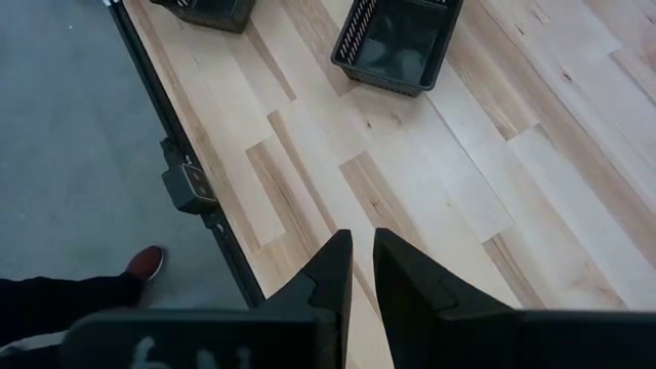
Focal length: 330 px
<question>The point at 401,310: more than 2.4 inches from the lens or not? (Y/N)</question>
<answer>Y.</answer>
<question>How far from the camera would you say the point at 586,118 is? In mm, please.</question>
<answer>Roughly 365 millimetres.</answer>
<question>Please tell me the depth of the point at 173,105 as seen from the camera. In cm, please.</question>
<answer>Maybe 42.0 centimetres.</answer>
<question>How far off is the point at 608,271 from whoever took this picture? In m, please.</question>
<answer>It's 0.334 metres away.</answer>
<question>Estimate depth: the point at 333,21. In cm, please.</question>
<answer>Around 42.0 centimetres.</answer>
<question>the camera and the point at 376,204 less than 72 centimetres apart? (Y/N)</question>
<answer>Y.</answer>
